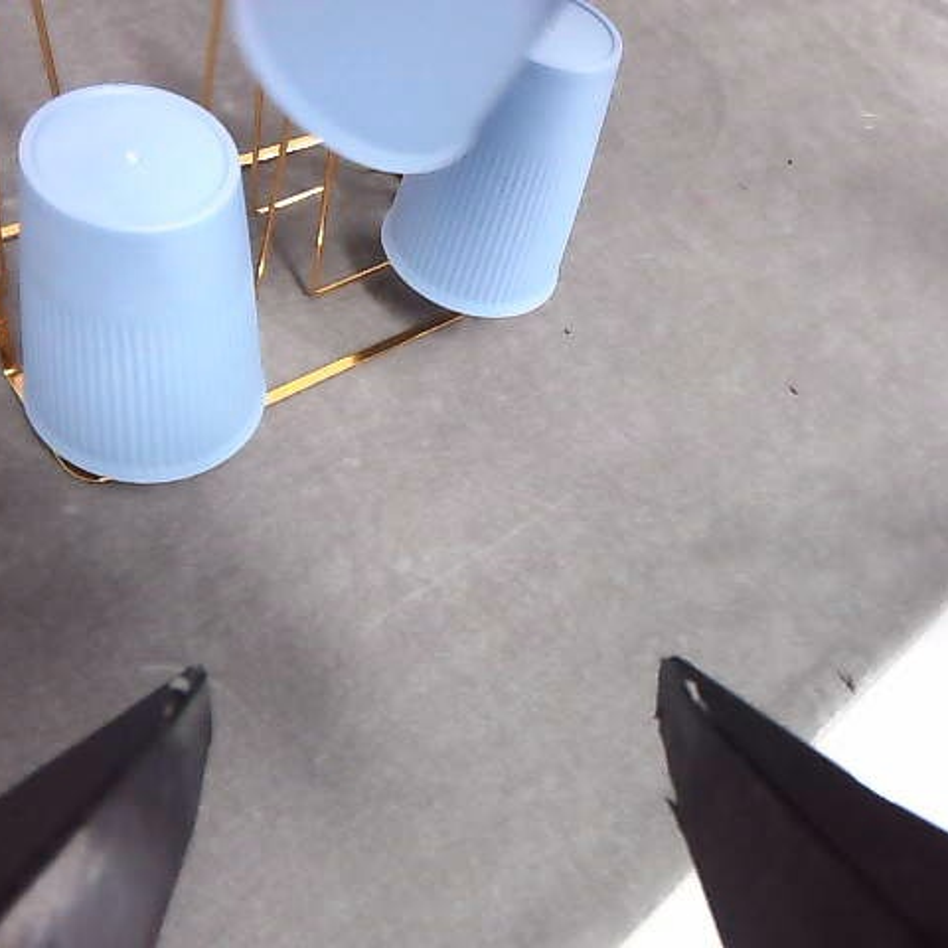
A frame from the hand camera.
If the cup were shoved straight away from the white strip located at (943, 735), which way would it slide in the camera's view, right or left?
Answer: left
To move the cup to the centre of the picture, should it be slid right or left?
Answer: right
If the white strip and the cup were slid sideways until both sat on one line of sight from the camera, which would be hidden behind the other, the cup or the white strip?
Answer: the white strip
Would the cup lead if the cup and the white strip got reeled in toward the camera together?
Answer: yes
